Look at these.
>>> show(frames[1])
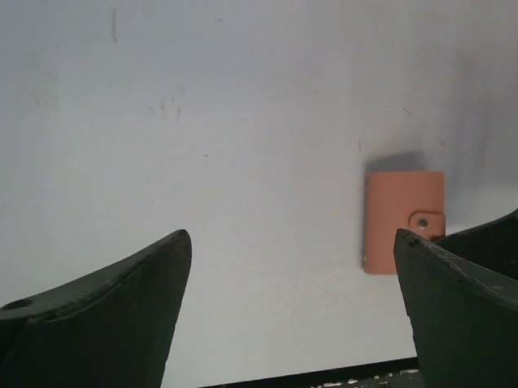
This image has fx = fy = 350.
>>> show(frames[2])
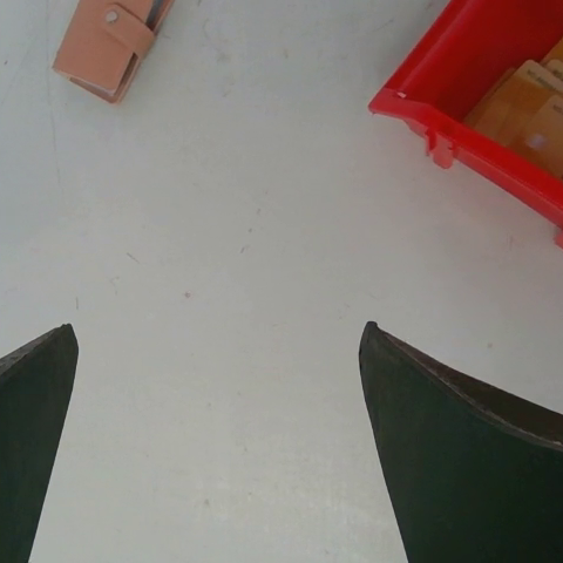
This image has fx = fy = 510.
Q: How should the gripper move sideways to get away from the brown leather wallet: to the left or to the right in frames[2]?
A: right
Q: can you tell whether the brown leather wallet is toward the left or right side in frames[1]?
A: right
